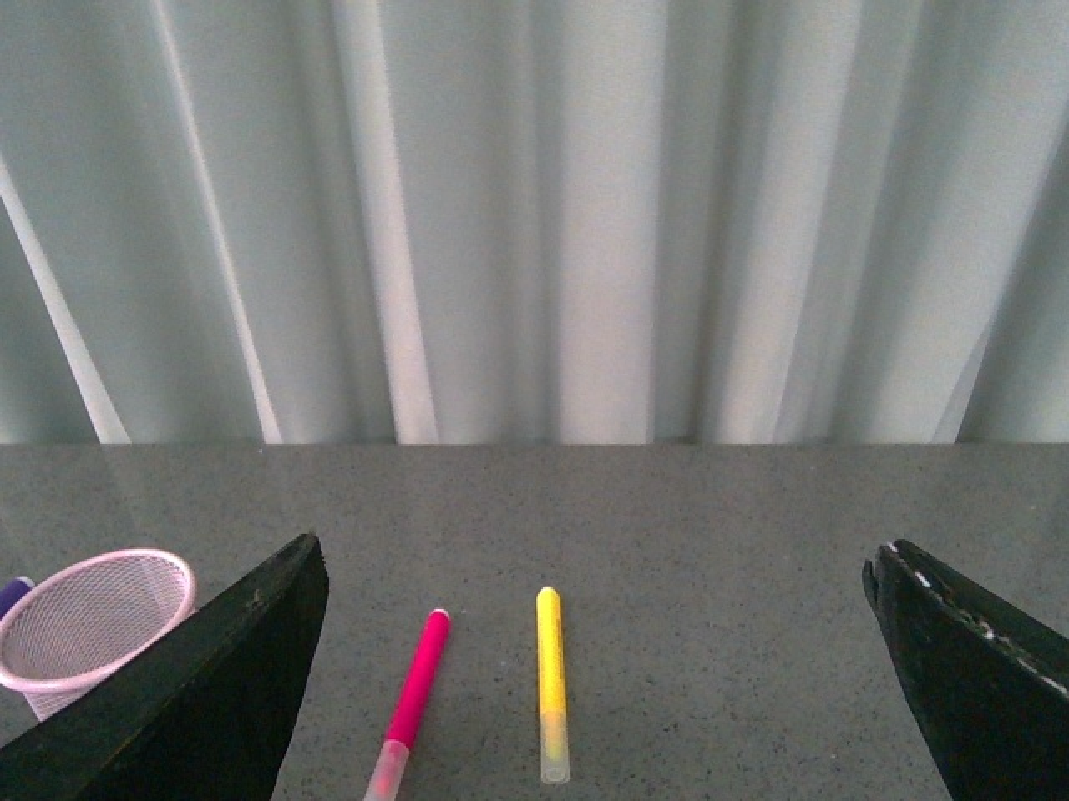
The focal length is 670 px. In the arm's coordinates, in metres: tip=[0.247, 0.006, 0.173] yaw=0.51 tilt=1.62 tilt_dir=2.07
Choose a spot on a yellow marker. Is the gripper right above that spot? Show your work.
Yellow marker: pixel (552, 634)
Going straight down, the gripper lands: below the image
Offset right in the image ≈ -0.004 m
Offset up in the image ≈ 0.234 m
Image right, in the arm's axes = (cos(yaw), sin(yaw)) = (cos(0.51), sin(0.51)) = (0.873, 0.488)
Image up, in the arm's axes = (-sin(yaw), cos(yaw)) = (-0.488, 0.873)
Move = offset right × image right + offset up × image up = -0.004 × (0.873, 0.488) + 0.234 × (-0.488, 0.873) = (-0.118, 0.202) m
Goal = tip + move = (0.247, 0.006) + (-0.118, 0.202) = (0.129, 0.208) m
Distance to move = √((-0.118)² + 0.202²) = 0.234 m
Lined up (within 0.02 m)? 0.234 ≥ 0.02, so no
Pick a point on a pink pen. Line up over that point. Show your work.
Pink pen: pixel (403, 730)
Going straight down, the gripper lands: below the image
Offset right in the image ≈ -0.088 m
Offset up in the image ≈ 0.168 m
Image right, in the arm's axes = (cos(yaw), sin(yaw)) = (cos(0.51), sin(0.51)) = (0.873, 0.488)
Image up, in the arm's axes = (-sin(yaw), cos(yaw)) = (-0.488, 0.873)
Move = offset right × image right + offset up × image up = -0.088 × (0.873, 0.488) + 0.168 × (-0.488, 0.873) = (-0.159, 0.104) m
Goal = tip + move = (0.247, 0.006) + (-0.159, 0.104) = (0.088, 0.110) m
Distance to move = √((-0.159)² + 0.104²) = 0.190 m
Already lined up (within 0.02 m)? 0.190 ≥ 0.02, so no
